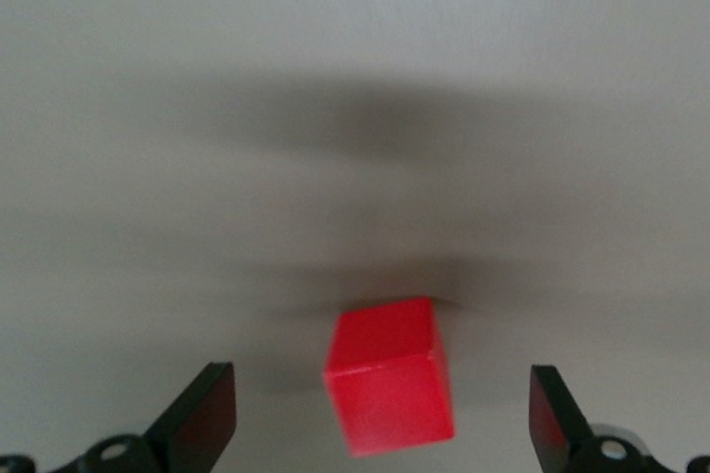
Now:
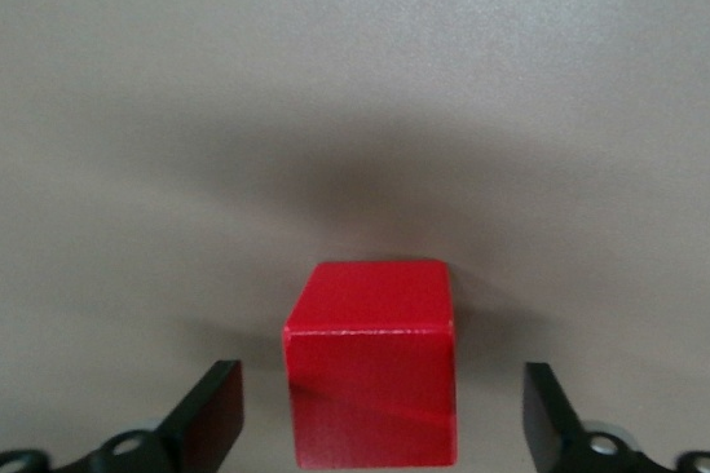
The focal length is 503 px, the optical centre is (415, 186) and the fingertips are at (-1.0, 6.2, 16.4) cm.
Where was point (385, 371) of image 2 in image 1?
[393, 392]
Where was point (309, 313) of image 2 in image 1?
[339, 357]
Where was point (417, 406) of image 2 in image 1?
[419, 410]
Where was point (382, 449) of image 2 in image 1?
[402, 440]
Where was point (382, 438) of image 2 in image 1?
[400, 434]
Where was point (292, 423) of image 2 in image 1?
[342, 434]
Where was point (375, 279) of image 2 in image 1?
[381, 322]
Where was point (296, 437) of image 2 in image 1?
[346, 442]
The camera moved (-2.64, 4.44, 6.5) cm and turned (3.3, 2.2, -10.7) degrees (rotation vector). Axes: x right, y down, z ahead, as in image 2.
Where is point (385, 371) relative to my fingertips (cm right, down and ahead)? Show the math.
Same point in image 1: (393, 392)
Lens distortion: small
Corrected for the turn = (393, 392) rotated by (-3.3, -2.2, 10.7) degrees = (331, 418)
Shift in x = 331 - 385 = -54 px
Pixels from centre = 331 - 415 = -84 px
Depth = (focal length * move right - pixels from centre * move ahead) / shift = (503 * (-2.64) - (-84) * 6.5) / (-54) = (-1327.92 - (-546)) / (-54) = -781.92 / (-54) = 14.5 cm
Right of the camera = (x - centre x) * depth / focal length = (385 - 415) * 14.5 / 503 = -0.9 cm
Down from the camera = (y - centre y) * depth / focal length = (371 - 186) * 14.5 / 503 = 5.3 cm
From the fingertips = (right, down, depth) - fingertips = (-0.9, 5.3, 14.5) - (-1.0, 6.2, 16.4) = (0.1, -0.9, -1.9) cm
Would closing now pinch that exact spot? maybe
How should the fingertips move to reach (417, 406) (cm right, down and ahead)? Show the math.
Same point in image 1: (419, 410)
Lens distortion: small
Corrected for the turn = (419, 410) rotated by (-3.3, -2.2, 10.7) degrees = (354, 441)
Shift in x = 354 - 417 = -63 px
Pixels from centre = 354 - 415 = -61 px
Depth = (focal length * move right - pixels from centre * move ahead) / shift = (503 * (-2.64) - (-61) * 6.5) / (-63) = (-1327.92 - (-396.5)) / (-63) = -931.42 / (-63) = 14.8 cm
Right of the camera = (x - centre x) * depth / focal length = (417 - 415) * 14.8 / 503 = 0.1 cm
Down from the camera = (y - centre y) * depth / focal length = (406 - 186) * 14.8 / 503 = 6.5 cm
From the fingertips = (right, down, depth) - fingertips = (0.1, 6.5, 14.8) - (-1.0, 6.2, 16.4) = (1.1, 0.3, -1.6) cm
Would closing now pinch that exact spot? yes
